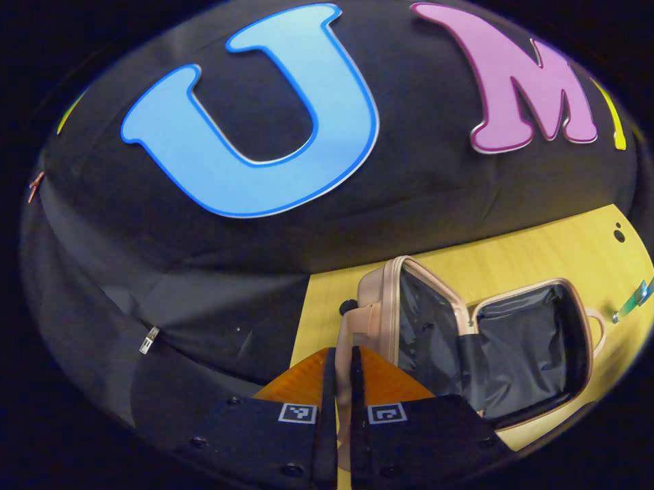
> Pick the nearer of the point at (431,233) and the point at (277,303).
That's the point at (431,233).
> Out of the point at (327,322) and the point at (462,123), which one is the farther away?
It would be the point at (327,322).
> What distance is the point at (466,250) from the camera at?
17.7 inches, roughly.
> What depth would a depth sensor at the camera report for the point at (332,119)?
Somewhere near 8.4 inches.
